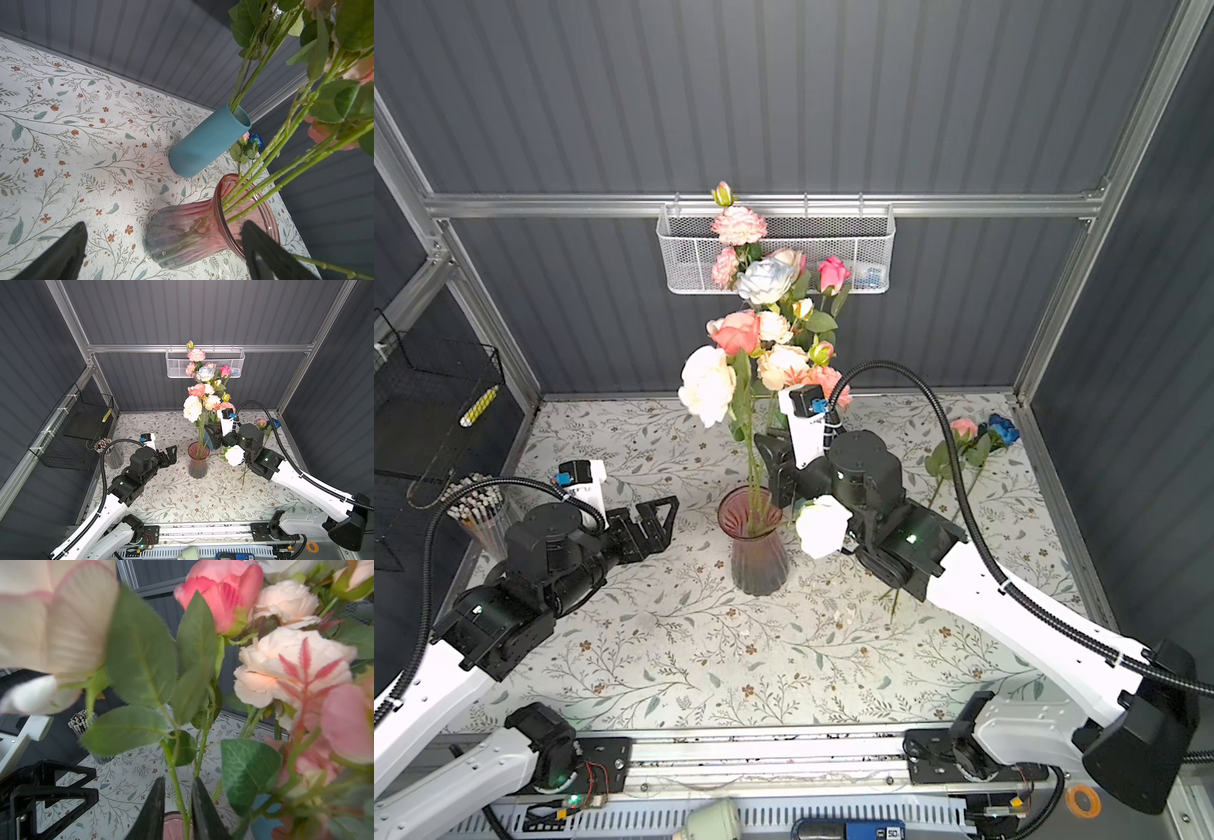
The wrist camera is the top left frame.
What is the separation between the fingertips and the blue vase at pixel (207, 143)?
Answer: 28.1 cm
